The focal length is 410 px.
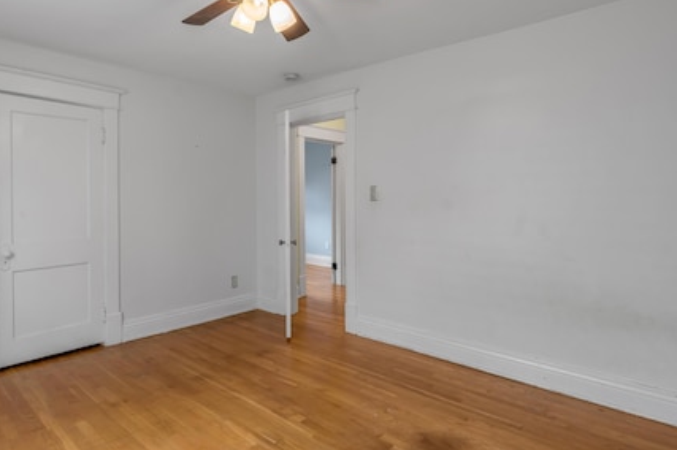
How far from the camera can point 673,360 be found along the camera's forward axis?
105 inches

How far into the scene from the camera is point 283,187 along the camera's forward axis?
15.0ft

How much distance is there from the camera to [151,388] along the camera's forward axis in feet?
9.07

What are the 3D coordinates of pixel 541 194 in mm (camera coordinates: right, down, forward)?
(1406, -222, 3081)

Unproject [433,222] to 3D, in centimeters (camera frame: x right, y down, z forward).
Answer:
(77, -2, 356)

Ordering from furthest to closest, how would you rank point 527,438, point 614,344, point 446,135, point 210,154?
point 210,154, point 446,135, point 614,344, point 527,438

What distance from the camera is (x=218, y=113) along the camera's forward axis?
174 inches

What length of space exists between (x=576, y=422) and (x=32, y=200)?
411cm

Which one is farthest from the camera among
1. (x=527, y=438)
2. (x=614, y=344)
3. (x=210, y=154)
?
(x=210, y=154)

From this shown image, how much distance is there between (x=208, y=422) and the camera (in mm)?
2372

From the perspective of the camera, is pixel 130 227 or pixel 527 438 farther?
pixel 130 227

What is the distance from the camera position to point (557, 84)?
2.99 meters

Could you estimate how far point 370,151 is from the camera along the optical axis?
3878mm

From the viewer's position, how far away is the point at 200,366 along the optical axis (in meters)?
3.17

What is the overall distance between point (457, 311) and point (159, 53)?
128 inches

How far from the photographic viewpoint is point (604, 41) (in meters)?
2.82

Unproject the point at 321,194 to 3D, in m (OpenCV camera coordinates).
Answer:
(-0.37, -0.59, 7.79)

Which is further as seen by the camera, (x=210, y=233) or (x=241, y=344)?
(x=210, y=233)

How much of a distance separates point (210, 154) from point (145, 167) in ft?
2.48

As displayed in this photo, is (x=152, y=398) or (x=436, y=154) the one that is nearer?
(x=152, y=398)

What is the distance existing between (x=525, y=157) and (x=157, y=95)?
3296mm

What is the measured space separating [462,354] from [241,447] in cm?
194

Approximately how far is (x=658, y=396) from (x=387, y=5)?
2.89 m
